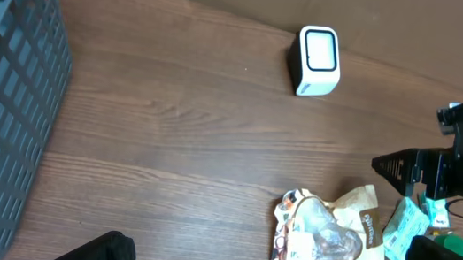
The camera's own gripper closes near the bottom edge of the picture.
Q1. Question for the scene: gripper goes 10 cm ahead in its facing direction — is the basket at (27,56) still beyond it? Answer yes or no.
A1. yes

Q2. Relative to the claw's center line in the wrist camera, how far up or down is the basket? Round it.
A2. Offset is 3 cm up.

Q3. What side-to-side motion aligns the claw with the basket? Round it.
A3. Close to 25 cm left.

